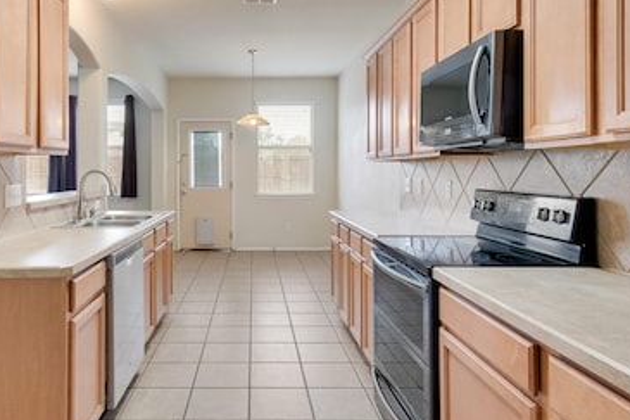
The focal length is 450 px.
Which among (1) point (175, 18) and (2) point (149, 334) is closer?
(2) point (149, 334)

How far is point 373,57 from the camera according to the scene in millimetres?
3780

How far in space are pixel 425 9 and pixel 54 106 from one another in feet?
6.98

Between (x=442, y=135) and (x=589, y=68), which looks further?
(x=442, y=135)

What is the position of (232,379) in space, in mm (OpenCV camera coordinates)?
(-510, 992, 2742)

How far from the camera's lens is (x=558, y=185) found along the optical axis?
6.69ft

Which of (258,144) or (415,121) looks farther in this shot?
(258,144)

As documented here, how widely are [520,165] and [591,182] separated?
0.53m

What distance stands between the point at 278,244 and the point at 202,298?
2634mm

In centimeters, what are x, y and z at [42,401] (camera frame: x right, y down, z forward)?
(-103, 72, 167)

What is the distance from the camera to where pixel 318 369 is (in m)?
2.93

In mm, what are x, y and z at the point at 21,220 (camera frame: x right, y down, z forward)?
(-1664, 56, 2405)

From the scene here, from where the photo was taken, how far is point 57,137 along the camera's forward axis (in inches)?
88.4

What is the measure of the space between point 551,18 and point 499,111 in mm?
358

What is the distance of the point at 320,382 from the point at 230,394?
1.74 ft

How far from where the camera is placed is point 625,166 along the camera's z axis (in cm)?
166

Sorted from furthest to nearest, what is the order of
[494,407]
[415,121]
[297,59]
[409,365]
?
[297,59], [415,121], [409,365], [494,407]

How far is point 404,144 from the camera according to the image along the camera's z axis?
2.99 m

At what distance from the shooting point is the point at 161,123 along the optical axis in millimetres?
6334

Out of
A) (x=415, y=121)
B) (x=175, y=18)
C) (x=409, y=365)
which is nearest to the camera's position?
(x=409, y=365)

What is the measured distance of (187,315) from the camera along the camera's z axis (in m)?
3.86

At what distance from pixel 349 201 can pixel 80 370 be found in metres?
4.64

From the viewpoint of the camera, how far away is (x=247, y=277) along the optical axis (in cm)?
524
